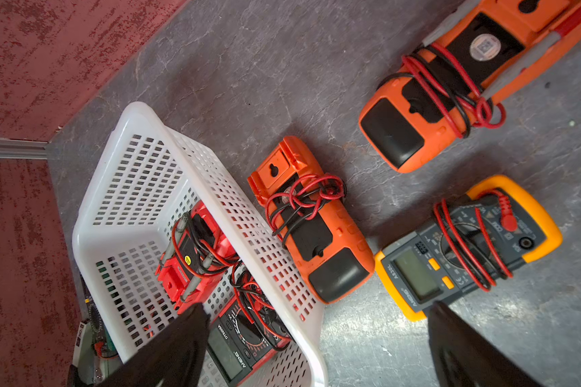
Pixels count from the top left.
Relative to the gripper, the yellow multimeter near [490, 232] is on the right.
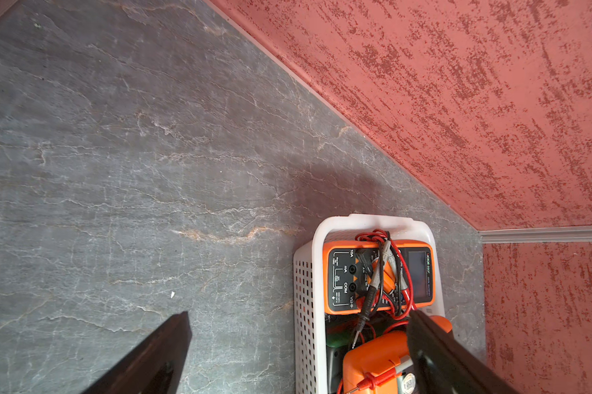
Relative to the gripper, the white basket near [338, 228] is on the right.
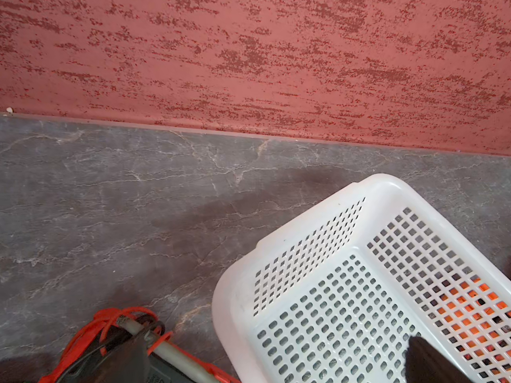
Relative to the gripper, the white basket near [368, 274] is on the right.
